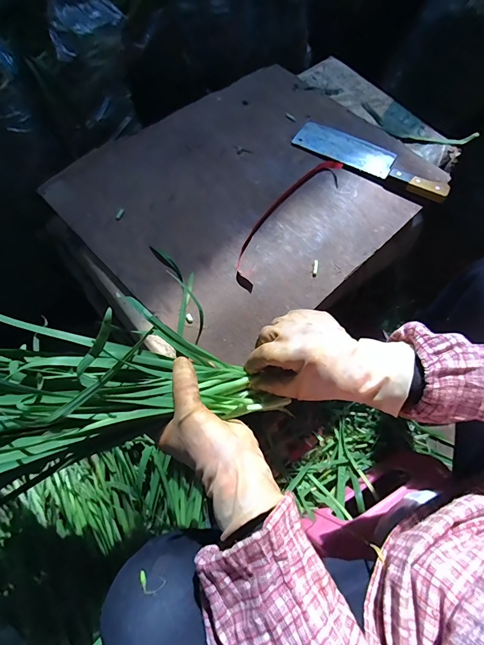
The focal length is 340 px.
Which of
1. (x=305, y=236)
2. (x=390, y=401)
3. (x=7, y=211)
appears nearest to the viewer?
(x=390, y=401)

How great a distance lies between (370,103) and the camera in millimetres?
637

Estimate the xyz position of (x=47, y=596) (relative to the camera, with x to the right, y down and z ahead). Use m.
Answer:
(-0.261, 0.368, 0.453)

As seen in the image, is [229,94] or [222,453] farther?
[229,94]

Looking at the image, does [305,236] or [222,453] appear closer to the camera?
[222,453]

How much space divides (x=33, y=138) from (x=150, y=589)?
0.680 meters

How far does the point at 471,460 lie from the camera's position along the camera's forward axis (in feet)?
1.623

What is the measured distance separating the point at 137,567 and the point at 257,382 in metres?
0.202

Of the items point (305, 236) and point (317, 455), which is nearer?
point (305, 236)

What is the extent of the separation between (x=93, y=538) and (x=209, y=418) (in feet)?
1.084

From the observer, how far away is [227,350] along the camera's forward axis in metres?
0.463

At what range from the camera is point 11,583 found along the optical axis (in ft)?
1.470

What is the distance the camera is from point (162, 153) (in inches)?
23.12

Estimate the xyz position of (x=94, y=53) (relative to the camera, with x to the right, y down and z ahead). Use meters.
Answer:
(-0.265, -0.483, 0.607)

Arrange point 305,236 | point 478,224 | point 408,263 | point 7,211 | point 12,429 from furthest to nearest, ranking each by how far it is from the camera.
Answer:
point 408,263 > point 478,224 > point 7,211 > point 305,236 > point 12,429

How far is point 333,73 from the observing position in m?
0.675

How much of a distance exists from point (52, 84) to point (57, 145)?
9.1 cm

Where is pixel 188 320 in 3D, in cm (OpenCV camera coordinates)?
(-7.6, -0.3, 47.9)

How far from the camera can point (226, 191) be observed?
0.560 m

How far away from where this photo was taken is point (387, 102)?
0.635 metres

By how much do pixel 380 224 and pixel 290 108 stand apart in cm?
28.9

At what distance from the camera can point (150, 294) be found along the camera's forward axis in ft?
1.620

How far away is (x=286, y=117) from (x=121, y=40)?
0.345m
